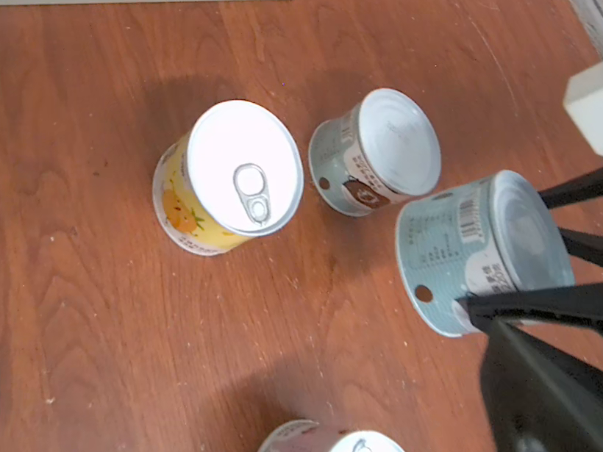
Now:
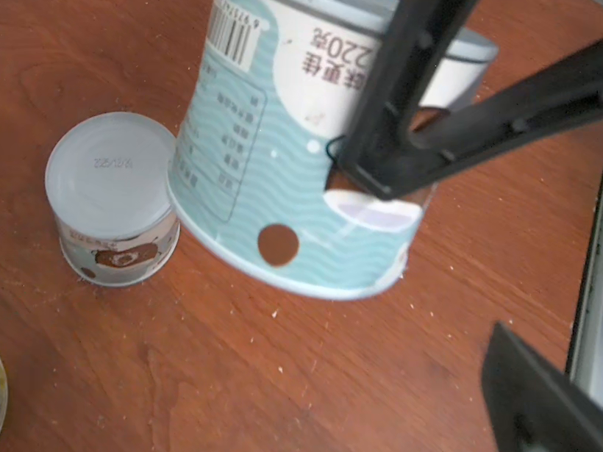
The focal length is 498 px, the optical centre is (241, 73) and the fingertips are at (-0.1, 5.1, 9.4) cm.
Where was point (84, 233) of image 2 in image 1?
[372, 166]
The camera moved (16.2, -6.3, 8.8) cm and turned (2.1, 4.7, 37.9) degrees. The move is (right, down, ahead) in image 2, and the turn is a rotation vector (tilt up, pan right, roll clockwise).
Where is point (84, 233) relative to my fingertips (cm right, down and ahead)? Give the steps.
In image 1: (372, 166)
Lens distortion: small
Corrected for the turn = (372, 166) rotated by (-2.1, -4.7, -37.9) degrees = (367, 96)
Disparity in x = 367 - 84 = 283 px
Pixels from centre = 367 - 241 = 126 px
Depth = (focal length * move right - pixels from centre * move ahead) / disparity = (498 * 16.2 - 126 * 8.8) / 283 = (8067.6 - 1108.8) / 283 = 6958.8 / 283 = 24.6 cm
Right of the camera ≈ -7.7 cm
Down from the camera ≈ 7.4 cm
From the fingertips = (right, down, depth) - fingertips = (-7.7, 7.4, 24.6) - (-0.1, 5.1, 9.4) = (-7.6, 2.3, 15.2) cm
Between the fingers? no
